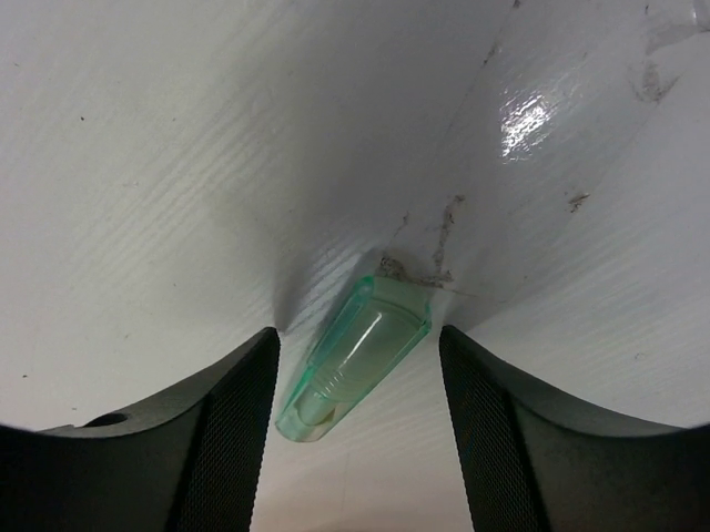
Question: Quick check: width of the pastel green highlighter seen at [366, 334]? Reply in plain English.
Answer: I'd estimate 2.6 cm.

